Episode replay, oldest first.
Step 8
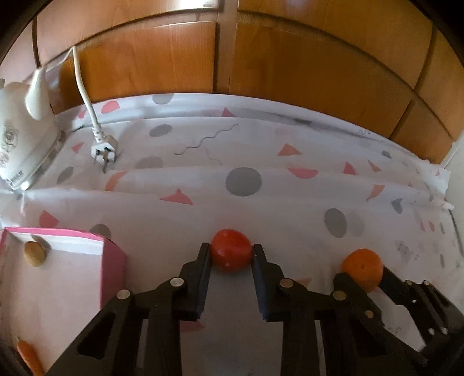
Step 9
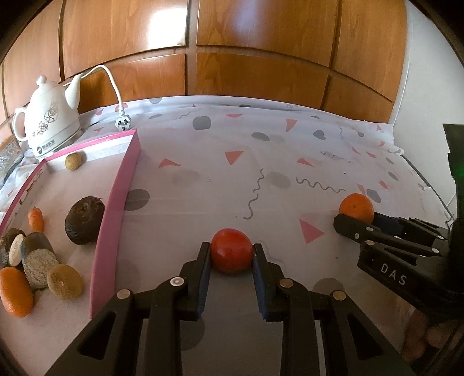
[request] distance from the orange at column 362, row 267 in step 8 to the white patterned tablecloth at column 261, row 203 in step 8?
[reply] 102 millimeters
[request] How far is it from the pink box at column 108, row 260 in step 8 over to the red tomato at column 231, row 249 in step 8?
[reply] 77 millimeters
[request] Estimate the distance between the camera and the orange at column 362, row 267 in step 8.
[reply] 99 millimeters
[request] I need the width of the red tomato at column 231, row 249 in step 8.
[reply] 26 millimeters
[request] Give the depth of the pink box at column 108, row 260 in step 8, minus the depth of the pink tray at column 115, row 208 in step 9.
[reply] -32 millimeters
